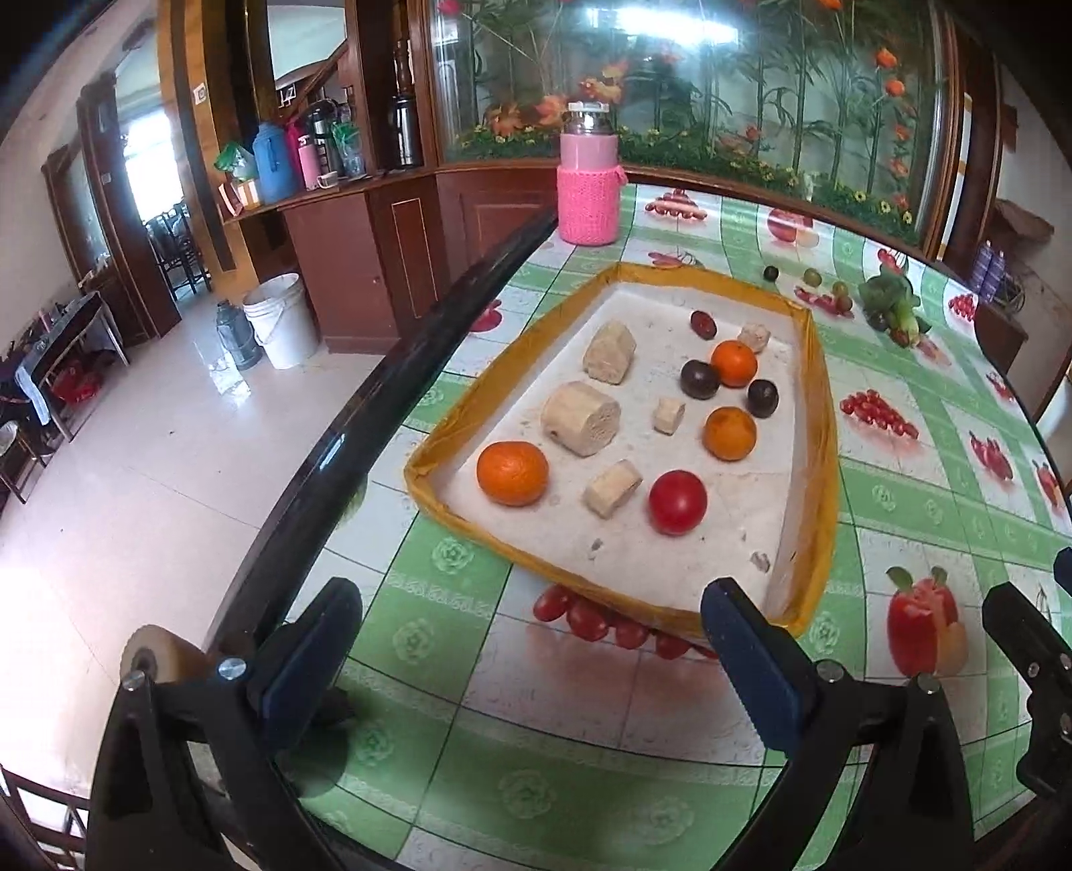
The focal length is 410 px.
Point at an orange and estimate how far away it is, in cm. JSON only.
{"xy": [511, 470], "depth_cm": 19.1}
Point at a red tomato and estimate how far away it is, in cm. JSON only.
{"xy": [675, 500], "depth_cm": 18.2}
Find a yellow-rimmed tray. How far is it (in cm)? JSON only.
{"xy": [649, 575], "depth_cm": 18.2}
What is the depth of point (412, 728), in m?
0.142
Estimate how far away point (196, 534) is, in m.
1.068
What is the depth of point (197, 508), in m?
1.139
